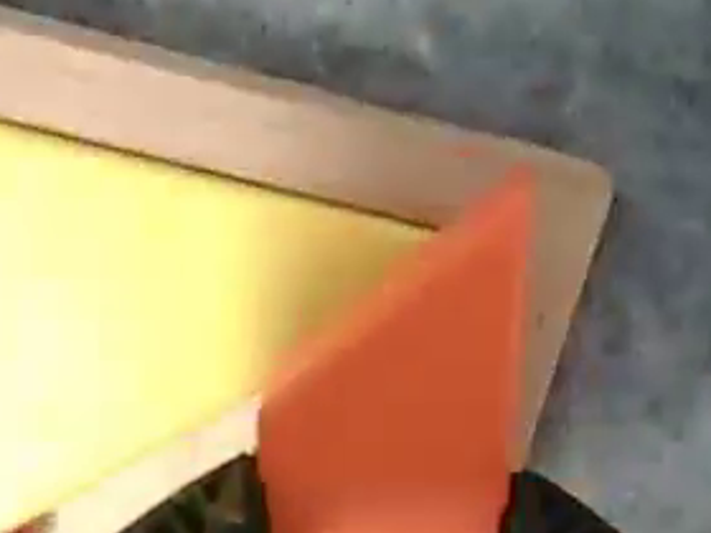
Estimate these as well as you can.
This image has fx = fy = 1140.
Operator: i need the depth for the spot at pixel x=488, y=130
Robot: Maybe 127 mm.
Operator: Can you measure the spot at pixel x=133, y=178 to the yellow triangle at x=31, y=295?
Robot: roughly 18 mm
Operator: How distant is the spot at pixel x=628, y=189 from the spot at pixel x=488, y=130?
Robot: Approximately 17 mm.
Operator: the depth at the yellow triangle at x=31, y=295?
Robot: About 129 mm.
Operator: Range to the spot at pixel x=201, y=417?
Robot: Looks like 132 mm.
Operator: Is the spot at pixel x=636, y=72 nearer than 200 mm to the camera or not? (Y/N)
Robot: Y
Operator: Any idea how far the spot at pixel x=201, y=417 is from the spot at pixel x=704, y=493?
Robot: approx 62 mm
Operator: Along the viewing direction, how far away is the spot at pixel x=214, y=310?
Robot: That's 127 mm.
